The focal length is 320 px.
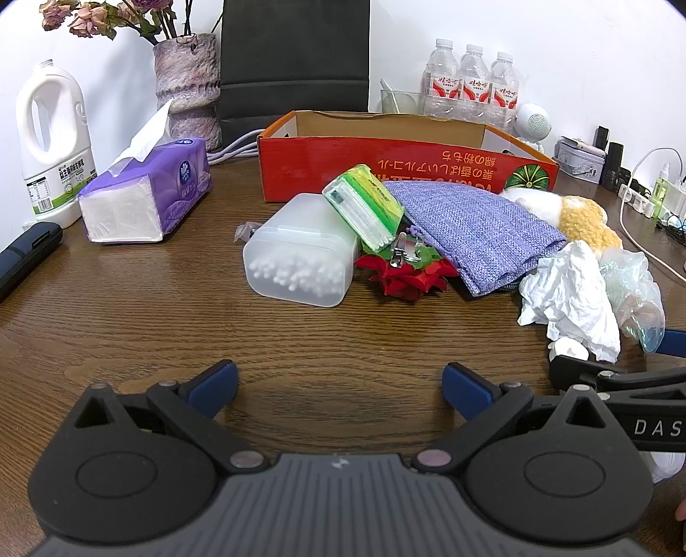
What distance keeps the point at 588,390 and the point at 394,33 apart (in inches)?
24.87

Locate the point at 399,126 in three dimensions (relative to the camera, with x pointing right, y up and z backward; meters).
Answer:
(0.092, 0.255, -0.457)

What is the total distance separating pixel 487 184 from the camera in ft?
0.96

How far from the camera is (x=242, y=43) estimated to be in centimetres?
39.1

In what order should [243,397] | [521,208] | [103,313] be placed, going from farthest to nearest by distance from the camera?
[521,208], [103,313], [243,397]

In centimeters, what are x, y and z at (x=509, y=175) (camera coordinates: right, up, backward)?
(17.4, 11.5, -28.4)

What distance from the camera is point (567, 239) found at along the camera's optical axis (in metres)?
0.21

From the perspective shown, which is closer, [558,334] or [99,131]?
[558,334]

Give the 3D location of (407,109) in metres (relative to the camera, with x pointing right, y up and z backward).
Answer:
(0.123, 0.336, -0.528)

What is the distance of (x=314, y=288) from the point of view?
182 mm

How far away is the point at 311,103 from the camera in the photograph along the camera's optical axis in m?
0.46

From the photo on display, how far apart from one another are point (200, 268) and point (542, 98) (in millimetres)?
701

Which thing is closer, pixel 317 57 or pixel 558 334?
pixel 558 334

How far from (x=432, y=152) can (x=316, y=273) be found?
7.29 inches

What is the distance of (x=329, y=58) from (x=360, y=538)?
546 mm

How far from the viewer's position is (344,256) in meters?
0.17

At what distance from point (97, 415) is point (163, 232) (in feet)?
0.73

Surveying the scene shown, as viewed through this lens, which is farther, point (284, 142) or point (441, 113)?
point (441, 113)

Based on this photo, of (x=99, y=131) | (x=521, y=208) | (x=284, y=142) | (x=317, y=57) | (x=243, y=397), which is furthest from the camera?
(x=99, y=131)

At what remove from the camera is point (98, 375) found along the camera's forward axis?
0.478ft

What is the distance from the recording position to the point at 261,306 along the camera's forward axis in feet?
0.65

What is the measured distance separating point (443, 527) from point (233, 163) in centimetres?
50.5

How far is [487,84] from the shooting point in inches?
18.00
